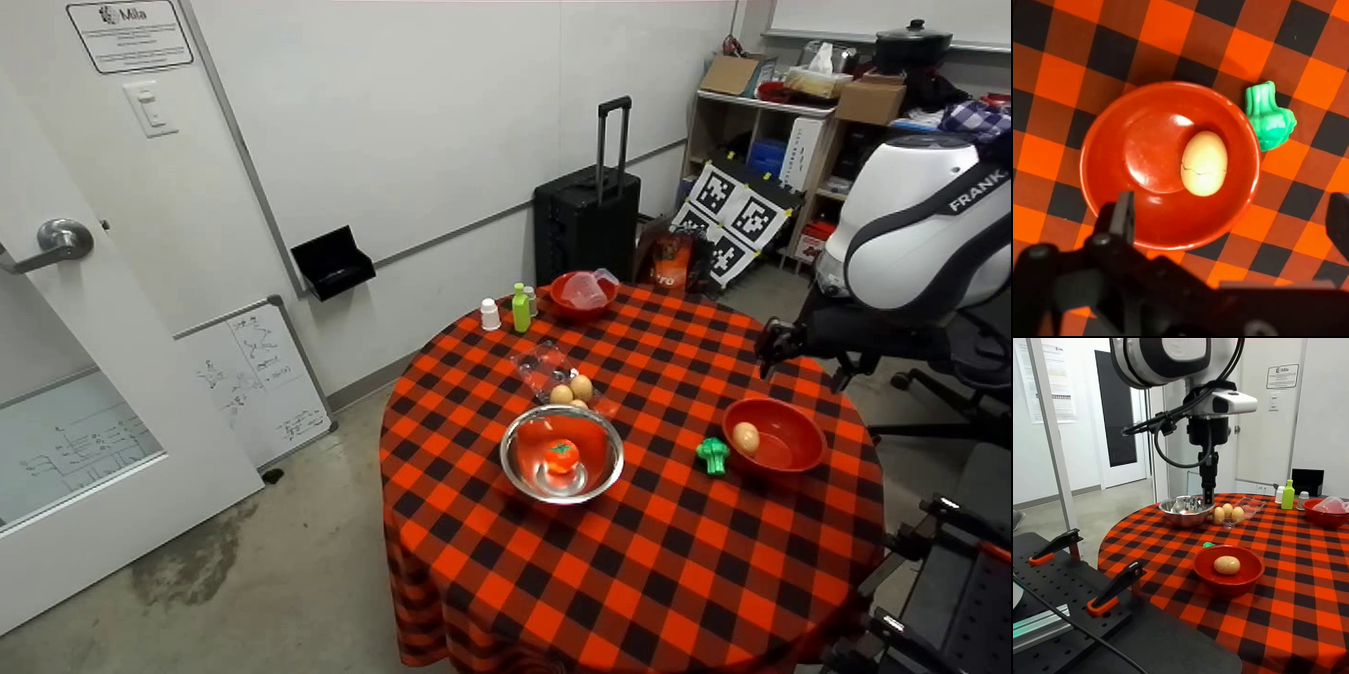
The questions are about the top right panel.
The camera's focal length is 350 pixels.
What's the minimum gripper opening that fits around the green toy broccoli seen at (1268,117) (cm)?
3.3

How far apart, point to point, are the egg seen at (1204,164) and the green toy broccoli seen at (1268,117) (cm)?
7.1

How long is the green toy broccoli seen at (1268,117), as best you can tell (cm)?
6.0

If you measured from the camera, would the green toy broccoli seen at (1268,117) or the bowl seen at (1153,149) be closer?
green toy broccoli

